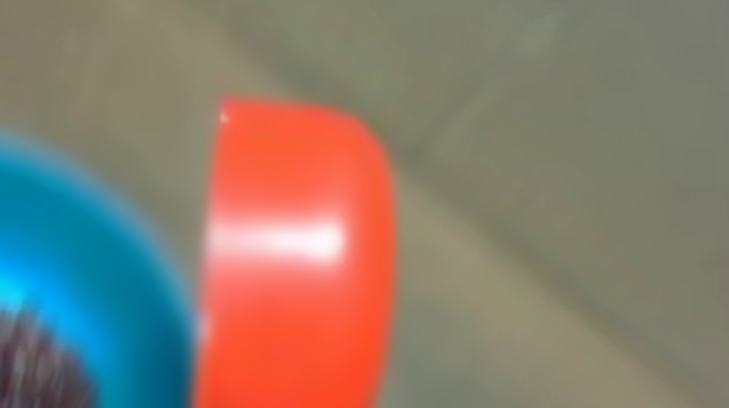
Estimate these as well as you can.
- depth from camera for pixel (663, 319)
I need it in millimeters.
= 472
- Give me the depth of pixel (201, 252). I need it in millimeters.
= 388
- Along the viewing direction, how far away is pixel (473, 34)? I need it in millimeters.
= 422
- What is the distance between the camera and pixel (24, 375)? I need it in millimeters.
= 270
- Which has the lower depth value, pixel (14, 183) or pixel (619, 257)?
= pixel (14, 183)
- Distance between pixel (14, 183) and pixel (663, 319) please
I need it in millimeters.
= 350
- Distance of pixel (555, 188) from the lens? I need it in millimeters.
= 453
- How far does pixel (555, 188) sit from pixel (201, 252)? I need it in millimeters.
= 188
